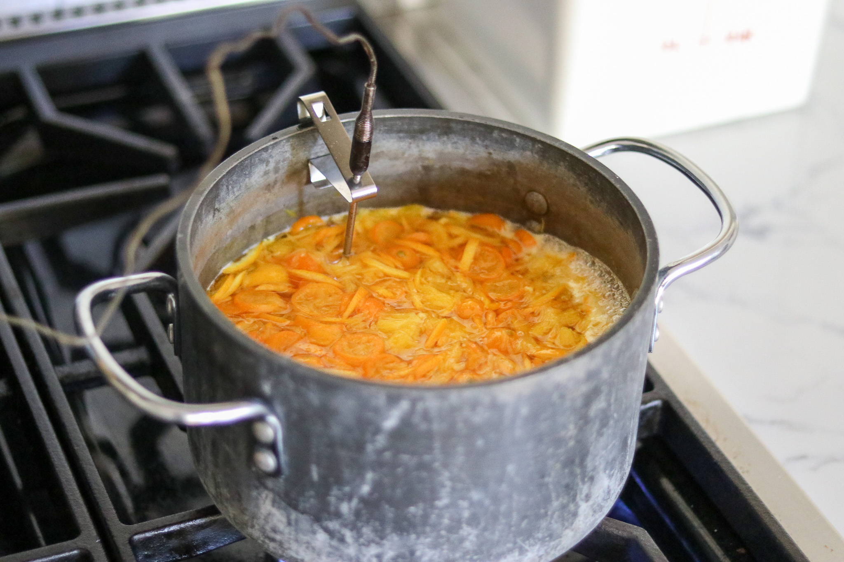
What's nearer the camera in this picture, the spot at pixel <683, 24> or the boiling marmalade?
boiling marmalade
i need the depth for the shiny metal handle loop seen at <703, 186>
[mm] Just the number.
698
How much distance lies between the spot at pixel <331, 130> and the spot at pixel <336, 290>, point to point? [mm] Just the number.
92
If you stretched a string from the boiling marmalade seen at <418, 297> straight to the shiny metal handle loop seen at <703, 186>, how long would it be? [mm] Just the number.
169
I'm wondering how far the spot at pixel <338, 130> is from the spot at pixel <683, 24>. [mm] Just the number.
360
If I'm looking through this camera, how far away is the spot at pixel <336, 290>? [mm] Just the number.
736
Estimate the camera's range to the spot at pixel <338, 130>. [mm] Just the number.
710
